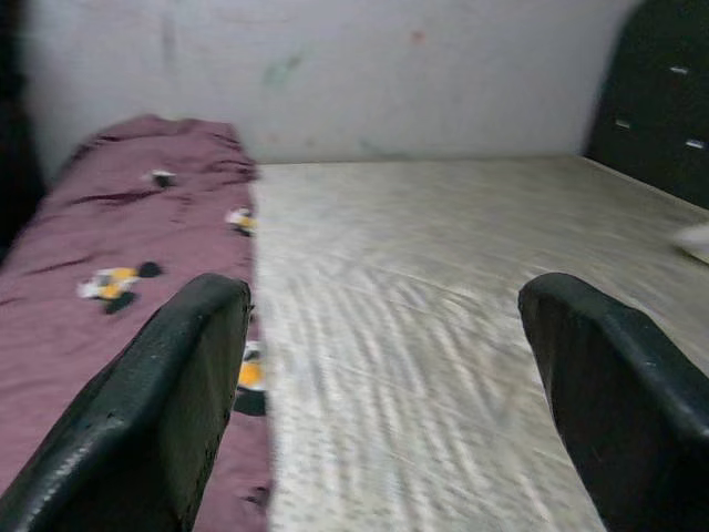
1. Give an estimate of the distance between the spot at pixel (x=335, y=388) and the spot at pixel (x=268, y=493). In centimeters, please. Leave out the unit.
17.4
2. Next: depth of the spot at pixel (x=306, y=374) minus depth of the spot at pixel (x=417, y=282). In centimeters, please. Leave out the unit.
-22.1
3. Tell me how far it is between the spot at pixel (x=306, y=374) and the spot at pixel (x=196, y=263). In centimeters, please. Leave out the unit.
34.3
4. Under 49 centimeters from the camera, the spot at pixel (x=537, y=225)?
no
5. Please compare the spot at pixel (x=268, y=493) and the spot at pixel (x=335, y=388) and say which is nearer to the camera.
spot at pixel (x=268, y=493)
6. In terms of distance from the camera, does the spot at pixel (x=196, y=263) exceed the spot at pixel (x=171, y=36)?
no
